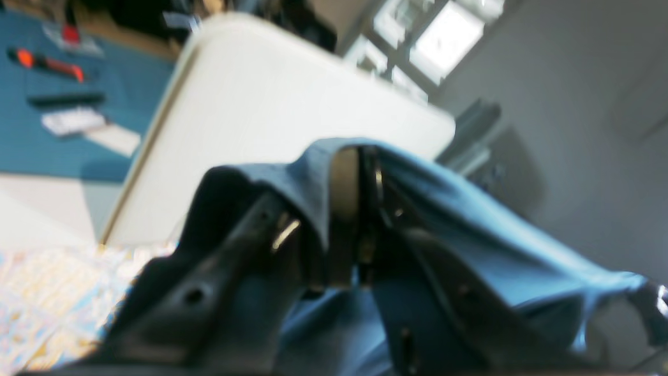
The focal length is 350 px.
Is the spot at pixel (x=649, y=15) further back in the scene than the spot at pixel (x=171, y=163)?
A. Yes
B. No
A. Yes

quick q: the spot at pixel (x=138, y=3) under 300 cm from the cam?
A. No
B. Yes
B. Yes

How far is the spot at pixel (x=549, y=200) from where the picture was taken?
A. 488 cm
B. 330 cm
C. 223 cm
C. 223 cm

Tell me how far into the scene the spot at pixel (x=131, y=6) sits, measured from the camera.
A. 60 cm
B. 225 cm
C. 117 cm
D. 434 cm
B. 225 cm

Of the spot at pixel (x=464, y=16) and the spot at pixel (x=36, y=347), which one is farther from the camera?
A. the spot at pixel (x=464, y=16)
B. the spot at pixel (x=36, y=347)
A. the spot at pixel (x=464, y=16)

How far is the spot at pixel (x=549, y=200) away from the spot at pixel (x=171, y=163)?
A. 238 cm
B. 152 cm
A. 238 cm

